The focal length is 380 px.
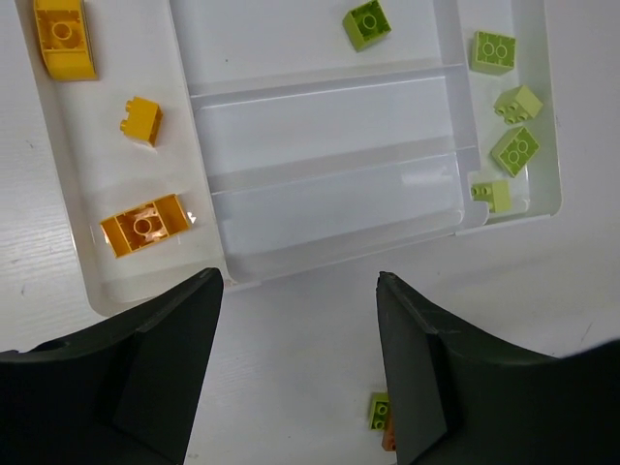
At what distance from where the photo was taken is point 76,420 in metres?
0.06

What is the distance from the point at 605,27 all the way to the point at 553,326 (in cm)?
36.3

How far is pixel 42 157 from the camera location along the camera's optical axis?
31.0 centimetres

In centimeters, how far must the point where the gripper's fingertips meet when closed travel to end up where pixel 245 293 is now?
22.2

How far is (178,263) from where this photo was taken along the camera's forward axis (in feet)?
1.12

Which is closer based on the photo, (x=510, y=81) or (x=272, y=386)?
(x=272, y=386)

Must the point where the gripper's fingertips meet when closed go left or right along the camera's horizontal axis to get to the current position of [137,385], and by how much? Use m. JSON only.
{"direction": "left", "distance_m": 0.032}

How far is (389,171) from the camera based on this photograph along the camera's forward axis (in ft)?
1.27

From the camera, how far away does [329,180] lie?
1.217ft

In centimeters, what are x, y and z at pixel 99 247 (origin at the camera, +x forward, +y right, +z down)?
(32.4, -18.1, 1.0)

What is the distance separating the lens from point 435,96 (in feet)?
1.29

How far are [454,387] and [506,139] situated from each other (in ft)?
1.34

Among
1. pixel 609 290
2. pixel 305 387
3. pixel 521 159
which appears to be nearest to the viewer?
pixel 305 387

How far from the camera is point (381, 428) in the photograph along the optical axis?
397mm

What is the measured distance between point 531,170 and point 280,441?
0.40 m

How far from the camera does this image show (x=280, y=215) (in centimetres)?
36.1

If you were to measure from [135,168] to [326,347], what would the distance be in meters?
0.25

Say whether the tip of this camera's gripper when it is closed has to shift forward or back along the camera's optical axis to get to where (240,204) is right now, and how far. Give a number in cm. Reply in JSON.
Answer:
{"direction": "forward", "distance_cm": 20.1}

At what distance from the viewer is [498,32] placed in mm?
411

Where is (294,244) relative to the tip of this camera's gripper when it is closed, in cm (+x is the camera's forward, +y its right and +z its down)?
(21.6, -0.9, -0.8)

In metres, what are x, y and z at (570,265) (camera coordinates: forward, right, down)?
(0.459, 0.317, 0.036)

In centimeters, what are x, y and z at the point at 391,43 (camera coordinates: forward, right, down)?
(37.8, 8.2, -19.3)

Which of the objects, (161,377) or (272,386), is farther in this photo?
(272,386)

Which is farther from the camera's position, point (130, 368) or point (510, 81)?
point (510, 81)

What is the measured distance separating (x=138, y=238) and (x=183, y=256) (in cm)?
5.2

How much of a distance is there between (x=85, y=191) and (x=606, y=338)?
0.62 metres

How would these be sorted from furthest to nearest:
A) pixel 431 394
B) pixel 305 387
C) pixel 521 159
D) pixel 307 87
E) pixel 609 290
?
pixel 609 290
pixel 521 159
pixel 305 387
pixel 307 87
pixel 431 394
